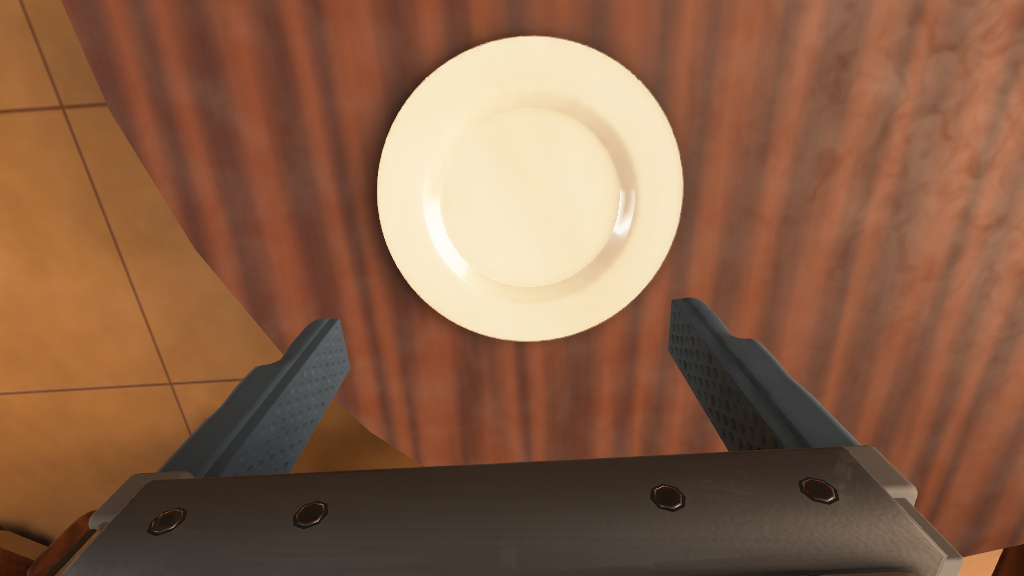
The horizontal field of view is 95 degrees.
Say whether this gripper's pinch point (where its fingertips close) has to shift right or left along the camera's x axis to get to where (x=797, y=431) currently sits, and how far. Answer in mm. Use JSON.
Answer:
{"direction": "right", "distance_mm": 59}

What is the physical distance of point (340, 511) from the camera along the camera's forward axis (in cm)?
6.8

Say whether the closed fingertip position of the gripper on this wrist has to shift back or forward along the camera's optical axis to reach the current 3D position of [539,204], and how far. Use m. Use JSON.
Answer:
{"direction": "forward", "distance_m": 0.255}

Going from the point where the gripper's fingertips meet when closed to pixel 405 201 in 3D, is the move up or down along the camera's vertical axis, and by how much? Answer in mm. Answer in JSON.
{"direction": "up", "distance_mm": 90}

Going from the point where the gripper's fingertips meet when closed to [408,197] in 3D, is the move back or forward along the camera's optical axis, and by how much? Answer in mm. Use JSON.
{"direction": "forward", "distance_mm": 242}

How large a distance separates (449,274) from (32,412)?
4.334 feet

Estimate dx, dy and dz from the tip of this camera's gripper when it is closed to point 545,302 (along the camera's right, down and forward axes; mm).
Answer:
(33, -2, 280)

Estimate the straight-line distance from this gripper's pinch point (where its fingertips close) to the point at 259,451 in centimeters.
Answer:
8.1

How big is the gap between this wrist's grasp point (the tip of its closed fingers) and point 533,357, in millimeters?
324

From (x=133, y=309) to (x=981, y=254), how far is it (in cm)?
138.8

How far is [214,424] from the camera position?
0.357ft

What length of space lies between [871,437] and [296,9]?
69.3 cm

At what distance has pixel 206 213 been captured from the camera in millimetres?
425

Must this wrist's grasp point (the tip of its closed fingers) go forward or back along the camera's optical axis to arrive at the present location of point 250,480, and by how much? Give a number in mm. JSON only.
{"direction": "back", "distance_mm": 89}

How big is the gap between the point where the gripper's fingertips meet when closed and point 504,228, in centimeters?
27.2

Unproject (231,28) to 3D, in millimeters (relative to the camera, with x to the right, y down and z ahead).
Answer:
(-219, -202, 371)

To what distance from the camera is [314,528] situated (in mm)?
65

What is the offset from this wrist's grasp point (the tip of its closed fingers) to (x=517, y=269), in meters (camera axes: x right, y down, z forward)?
(0.007, -0.033, 0.278)

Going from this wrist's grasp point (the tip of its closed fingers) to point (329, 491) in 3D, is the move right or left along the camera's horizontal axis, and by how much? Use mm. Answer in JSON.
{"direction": "left", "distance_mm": 25}

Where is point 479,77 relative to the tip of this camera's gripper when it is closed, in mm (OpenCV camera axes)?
(-23, -179, 206)
